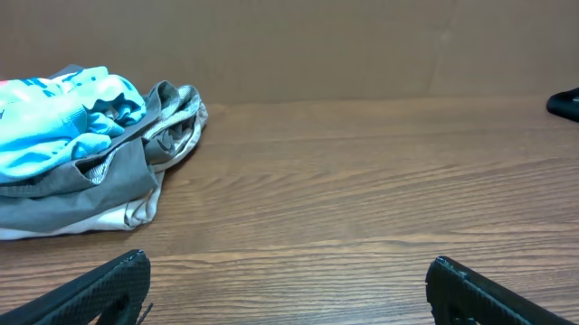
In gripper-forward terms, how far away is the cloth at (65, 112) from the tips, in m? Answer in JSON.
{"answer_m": 0.205}

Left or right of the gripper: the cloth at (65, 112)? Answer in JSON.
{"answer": "left"}

